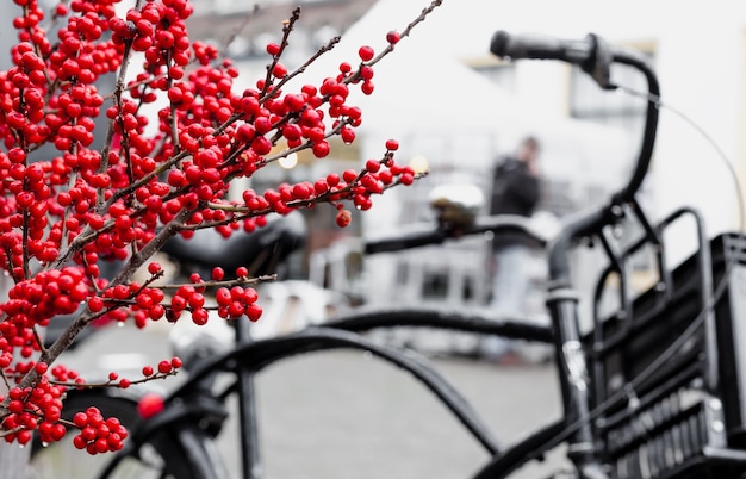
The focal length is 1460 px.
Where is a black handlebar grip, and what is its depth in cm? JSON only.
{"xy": [557, 50], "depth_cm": 145.1}
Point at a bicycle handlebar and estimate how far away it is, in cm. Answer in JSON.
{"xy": [600, 72], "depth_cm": 146.2}
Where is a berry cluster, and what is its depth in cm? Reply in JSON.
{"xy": [98, 431], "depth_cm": 102.9}
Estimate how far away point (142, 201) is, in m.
1.03
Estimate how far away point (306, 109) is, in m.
0.99
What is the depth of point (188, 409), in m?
1.83
